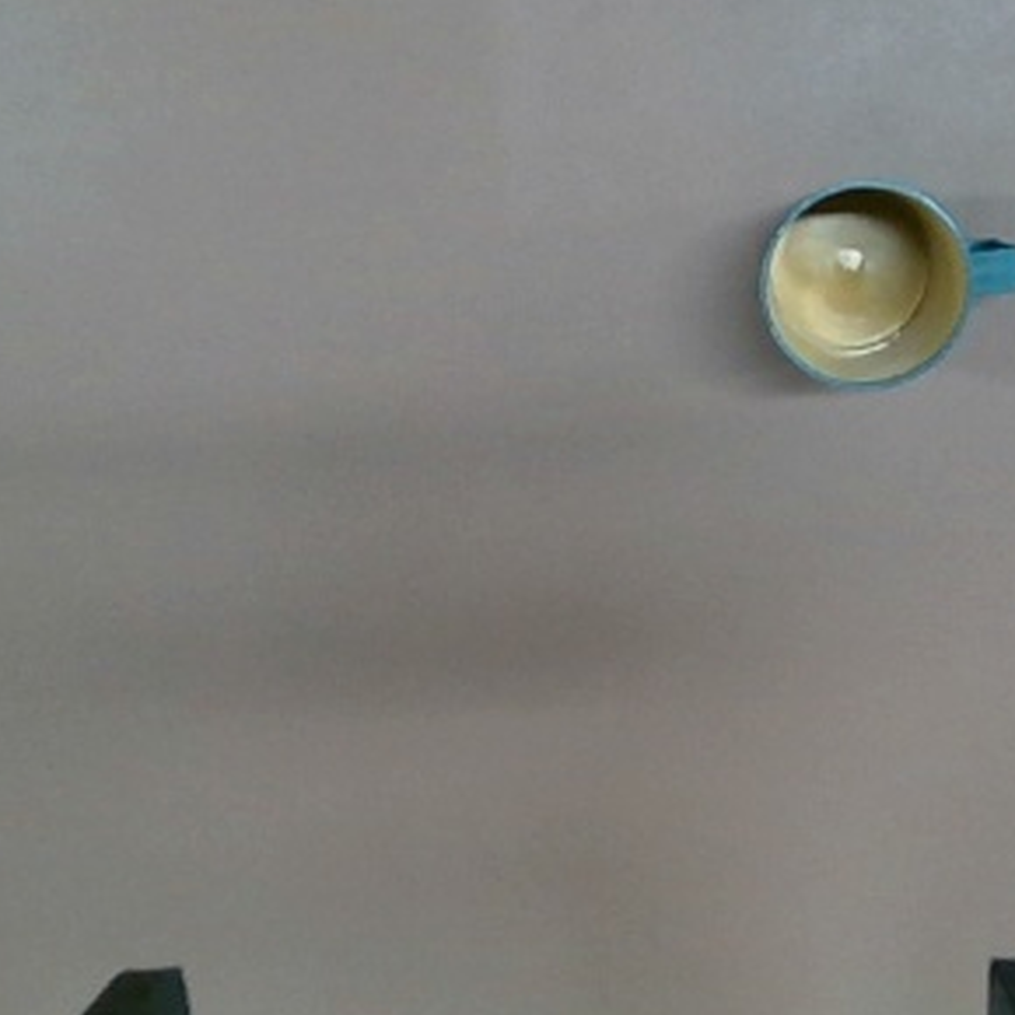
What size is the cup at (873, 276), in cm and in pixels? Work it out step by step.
True span ≈ 9.3 cm
Edge pixels: (785, 354), (948, 211)
Span in pixels = √((948 - 785)² + (354 - 211)²) = 217 px
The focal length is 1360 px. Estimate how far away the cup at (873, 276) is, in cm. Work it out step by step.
Distance = focal length · true span / span in pixels = 1360 · 9.3 / 217 = 58.3 cm
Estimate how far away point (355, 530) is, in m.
0.663
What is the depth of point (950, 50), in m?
0.594
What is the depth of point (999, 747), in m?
0.668
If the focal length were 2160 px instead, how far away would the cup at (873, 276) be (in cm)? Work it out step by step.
Distance = focal length · true span / span in pixels = 2160 · 9.3 / 217 = 92.6 cm
